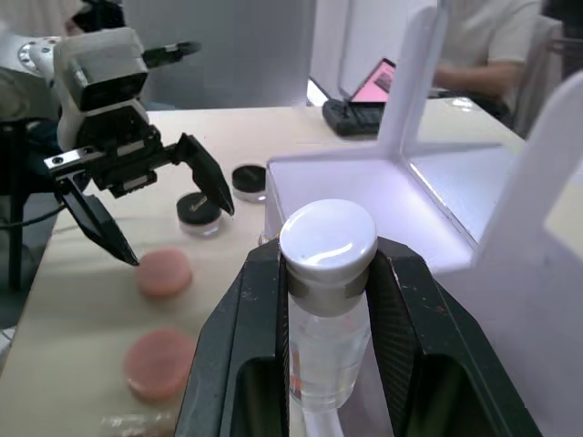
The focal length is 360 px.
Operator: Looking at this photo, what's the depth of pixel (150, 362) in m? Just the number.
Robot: 0.282
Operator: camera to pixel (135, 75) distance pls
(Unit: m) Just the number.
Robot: 0.207
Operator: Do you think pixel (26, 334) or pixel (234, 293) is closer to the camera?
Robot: pixel (234, 293)
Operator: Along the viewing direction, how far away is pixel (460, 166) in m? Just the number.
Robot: 0.331
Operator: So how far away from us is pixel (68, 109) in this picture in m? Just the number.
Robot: 0.232
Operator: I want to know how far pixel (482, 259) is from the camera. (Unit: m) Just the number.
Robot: 0.223
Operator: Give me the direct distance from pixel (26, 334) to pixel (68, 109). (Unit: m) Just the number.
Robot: 0.206
